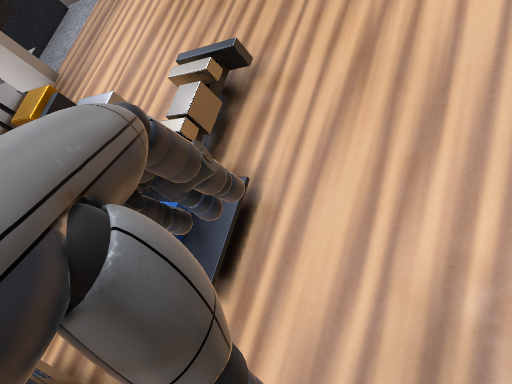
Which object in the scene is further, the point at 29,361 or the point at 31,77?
the point at 31,77

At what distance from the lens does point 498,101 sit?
1.281 ft

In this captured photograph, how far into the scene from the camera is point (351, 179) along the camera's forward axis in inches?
17.43

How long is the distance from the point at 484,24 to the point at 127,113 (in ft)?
1.477

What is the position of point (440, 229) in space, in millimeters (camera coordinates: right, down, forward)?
(161, 33, 366)

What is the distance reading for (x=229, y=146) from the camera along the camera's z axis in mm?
583

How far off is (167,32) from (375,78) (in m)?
0.541

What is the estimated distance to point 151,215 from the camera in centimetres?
18.7

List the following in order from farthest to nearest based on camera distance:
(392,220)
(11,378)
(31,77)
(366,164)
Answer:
(31,77), (366,164), (392,220), (11,378)

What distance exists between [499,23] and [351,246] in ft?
0.906

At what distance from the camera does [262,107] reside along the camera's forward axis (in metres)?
0.582

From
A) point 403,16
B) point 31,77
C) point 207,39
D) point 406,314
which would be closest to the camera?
point 406,314

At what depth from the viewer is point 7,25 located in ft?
6.166

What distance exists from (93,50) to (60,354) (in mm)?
785

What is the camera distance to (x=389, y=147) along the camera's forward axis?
43.5 cm

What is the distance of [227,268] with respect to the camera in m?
0.482

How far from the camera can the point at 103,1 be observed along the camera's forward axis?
48.14 inches

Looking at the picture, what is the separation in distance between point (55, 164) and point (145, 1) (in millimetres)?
1081

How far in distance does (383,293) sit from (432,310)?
43 millimetres

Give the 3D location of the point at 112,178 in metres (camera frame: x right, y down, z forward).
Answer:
(-0.033, -0.003, 0.095)

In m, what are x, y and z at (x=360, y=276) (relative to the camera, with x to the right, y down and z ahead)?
(0.097, 0.078, 0.387)

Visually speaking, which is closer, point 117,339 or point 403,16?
point 117,339

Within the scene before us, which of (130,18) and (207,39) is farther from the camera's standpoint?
(130,18)
